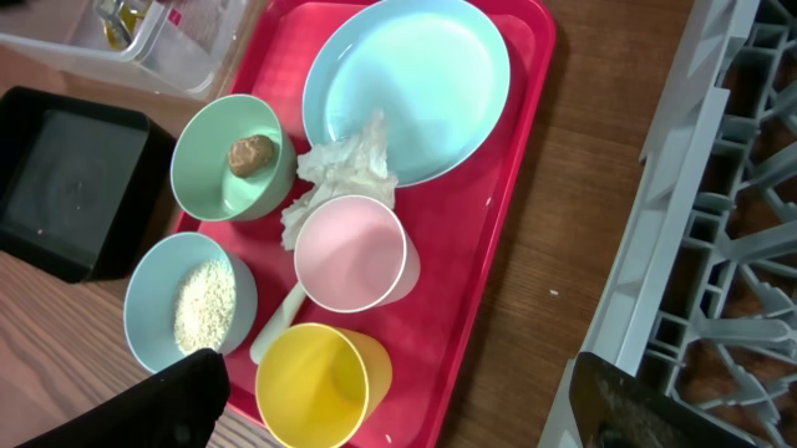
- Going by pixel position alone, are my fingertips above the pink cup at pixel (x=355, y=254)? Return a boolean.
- False
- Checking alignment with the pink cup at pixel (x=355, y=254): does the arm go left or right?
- Left
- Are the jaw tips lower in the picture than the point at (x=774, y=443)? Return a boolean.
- False
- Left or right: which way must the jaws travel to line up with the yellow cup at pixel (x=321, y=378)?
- Left
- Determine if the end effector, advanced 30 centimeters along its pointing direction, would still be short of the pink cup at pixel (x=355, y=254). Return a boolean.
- False
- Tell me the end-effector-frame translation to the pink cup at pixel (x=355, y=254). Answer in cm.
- 2.6 centimeters to the left, 5.5 centimeters down and 15.7 centimeters forward
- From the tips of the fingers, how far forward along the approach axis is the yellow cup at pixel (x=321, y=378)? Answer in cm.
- 16.2 centimeters
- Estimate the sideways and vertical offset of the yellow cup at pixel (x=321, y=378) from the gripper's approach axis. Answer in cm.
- 5.7 centimeters to the left and 16.8 centimeters down
